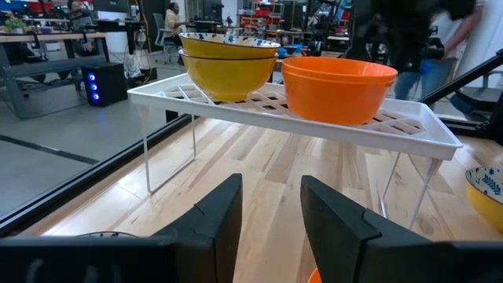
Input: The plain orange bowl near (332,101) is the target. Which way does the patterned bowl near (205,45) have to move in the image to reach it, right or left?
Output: Right
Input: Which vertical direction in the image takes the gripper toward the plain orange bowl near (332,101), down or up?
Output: Up
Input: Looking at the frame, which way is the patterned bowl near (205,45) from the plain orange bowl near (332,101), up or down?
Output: Up
